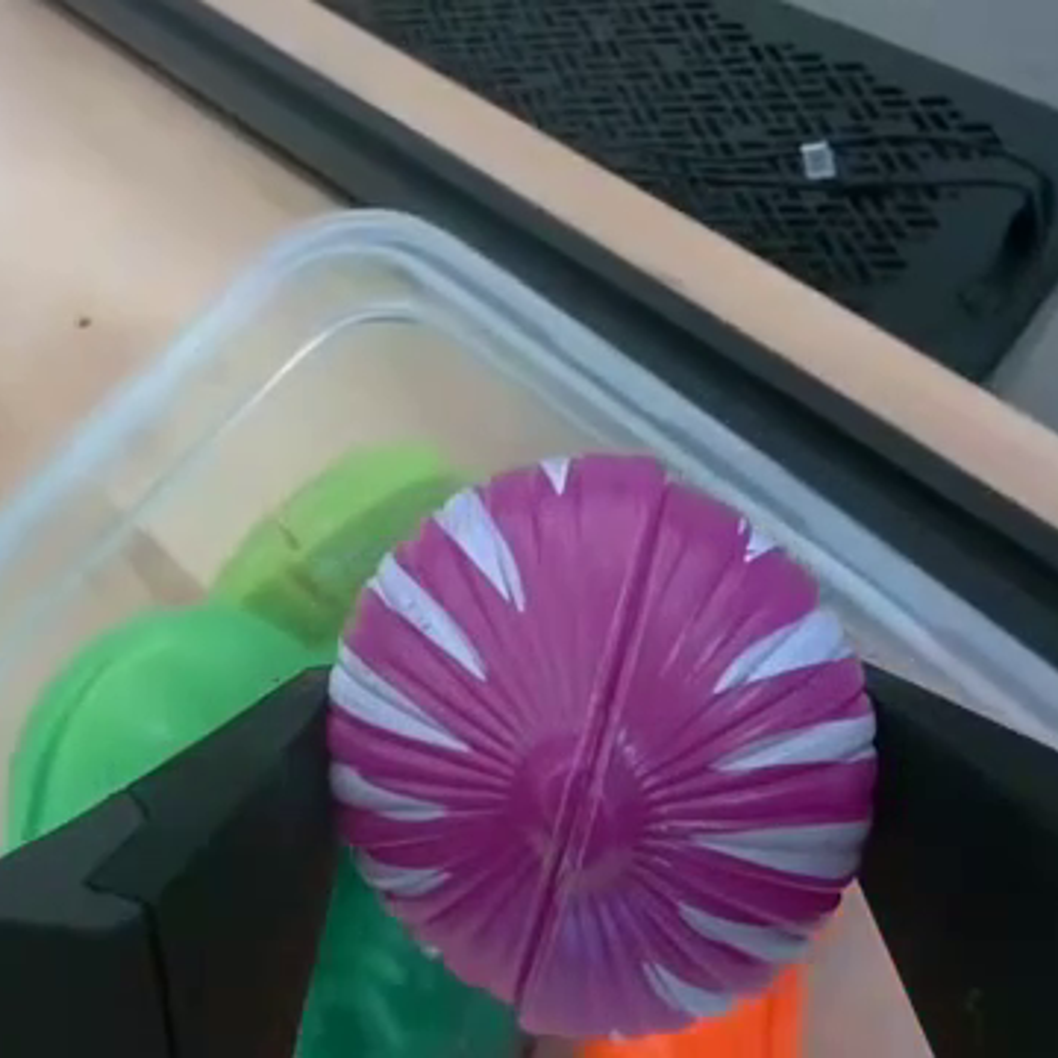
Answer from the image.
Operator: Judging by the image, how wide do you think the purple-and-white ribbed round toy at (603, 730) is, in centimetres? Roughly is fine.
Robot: 5 centimetres.
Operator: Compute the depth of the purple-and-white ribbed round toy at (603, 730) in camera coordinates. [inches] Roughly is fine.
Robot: 3 inches.
